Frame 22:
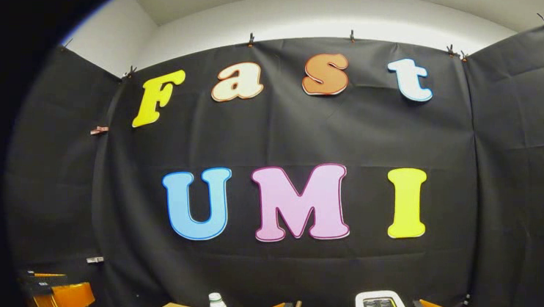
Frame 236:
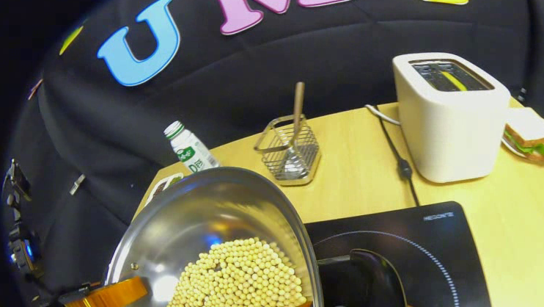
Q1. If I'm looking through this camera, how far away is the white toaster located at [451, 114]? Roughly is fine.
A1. 21 cm.

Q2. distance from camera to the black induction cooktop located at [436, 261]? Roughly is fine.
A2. 17 cm.

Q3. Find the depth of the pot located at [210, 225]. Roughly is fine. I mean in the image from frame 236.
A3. 28 cm.

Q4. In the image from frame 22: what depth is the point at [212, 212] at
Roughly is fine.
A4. 97 cm.

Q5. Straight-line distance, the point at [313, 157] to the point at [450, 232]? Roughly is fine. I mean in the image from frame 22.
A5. 73 cm.

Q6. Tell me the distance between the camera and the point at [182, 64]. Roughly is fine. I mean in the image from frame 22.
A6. 123 cm.

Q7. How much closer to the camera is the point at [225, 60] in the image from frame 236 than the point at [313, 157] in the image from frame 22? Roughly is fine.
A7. 29 cm.

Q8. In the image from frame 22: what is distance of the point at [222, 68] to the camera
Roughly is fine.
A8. 118 cm.

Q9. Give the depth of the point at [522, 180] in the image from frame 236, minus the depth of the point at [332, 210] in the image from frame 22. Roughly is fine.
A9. -69 cm.

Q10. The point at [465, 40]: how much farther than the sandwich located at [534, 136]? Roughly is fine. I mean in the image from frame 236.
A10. 29 cm.

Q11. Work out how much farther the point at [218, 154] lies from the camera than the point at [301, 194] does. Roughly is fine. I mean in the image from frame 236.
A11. 30 cm.

